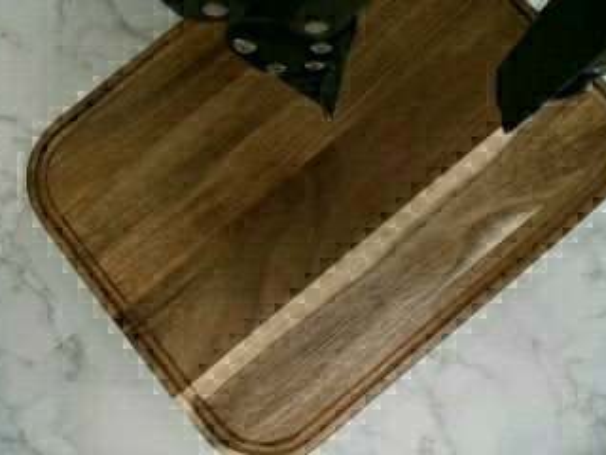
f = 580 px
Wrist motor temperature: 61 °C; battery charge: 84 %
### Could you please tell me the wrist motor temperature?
The wrist motor temperature is 61 °C.

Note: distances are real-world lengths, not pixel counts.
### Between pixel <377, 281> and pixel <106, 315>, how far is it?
0.205 metres

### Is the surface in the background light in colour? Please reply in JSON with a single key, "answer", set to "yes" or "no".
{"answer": "yes"}

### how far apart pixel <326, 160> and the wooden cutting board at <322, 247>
0.067 metres

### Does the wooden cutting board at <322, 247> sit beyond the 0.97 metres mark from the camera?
no

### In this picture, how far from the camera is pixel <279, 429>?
0.413 metres

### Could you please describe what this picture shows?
A brown wooden board with rounded corners and a groove around its edge lies on a white, grey-veined marble-look surface, with dark gripper parts visible at the top.

